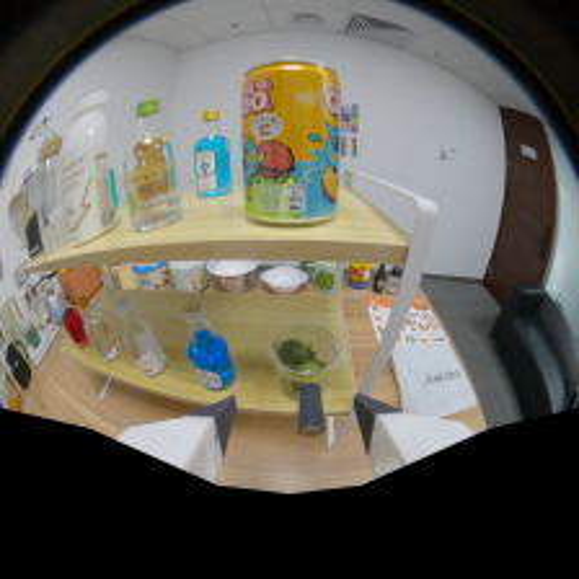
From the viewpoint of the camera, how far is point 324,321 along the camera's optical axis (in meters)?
0.306

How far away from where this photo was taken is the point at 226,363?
0.200m

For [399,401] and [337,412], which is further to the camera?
[399,401]

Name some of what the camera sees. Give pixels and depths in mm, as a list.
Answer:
- yellow can [290,143]: 87 mm
- wooden shelf [233,233]: 109 mm

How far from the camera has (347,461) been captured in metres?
0.265

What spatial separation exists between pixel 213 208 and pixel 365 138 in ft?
6.184

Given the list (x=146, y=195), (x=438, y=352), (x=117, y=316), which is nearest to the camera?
(x=146, y=195)

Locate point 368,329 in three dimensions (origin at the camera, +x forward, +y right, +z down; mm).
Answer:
(514, 188, 92)

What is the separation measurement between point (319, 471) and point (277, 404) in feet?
0.574

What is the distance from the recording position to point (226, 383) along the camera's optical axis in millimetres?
211

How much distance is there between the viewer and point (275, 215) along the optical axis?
0.109 m

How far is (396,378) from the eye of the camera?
381 mm

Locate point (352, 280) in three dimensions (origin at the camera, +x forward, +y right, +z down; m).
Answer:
(0.621, 0.178, -0.030)

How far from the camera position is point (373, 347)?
1.527 ft

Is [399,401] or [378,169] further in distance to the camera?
[378,169]

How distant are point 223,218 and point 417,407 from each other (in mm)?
408

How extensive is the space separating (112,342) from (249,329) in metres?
0.196

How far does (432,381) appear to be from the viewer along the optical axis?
35.3 cm
